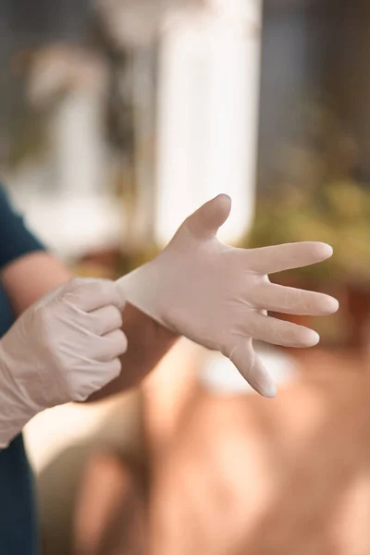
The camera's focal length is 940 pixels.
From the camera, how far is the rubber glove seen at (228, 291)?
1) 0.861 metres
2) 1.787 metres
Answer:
1
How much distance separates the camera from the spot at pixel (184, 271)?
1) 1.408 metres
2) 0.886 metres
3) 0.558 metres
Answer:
2
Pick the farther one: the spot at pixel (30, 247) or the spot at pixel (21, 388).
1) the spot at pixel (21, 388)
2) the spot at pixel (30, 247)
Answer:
2
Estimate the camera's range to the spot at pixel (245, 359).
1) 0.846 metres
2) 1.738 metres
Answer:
1
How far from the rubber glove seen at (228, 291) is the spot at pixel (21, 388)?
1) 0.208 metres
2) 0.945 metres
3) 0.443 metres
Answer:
1
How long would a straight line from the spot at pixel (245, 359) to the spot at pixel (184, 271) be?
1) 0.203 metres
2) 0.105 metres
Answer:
2
